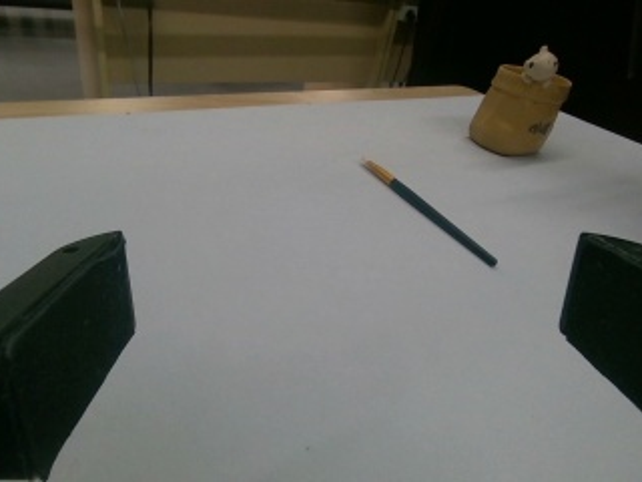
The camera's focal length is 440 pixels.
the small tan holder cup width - 0.07 metres
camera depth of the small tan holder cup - 0.43 metres
